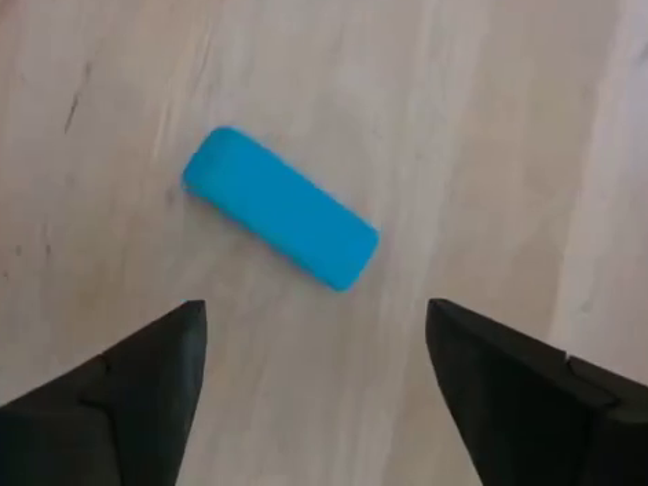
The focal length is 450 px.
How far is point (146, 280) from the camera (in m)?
0.136
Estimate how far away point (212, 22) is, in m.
0.140
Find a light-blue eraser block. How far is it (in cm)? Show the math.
Pixel: (235, 175)
Endpoints: (199, 150), (366, 263)
Span in pixels = sqrt((366 - 199)^2 + (263 - 150)^2) = 202 px
Real span: about 6.0 cm
Depth = focal length * real span / span in pixels = 450 * 6.0 / 202 = 13.4 cm
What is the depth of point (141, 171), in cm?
13.6
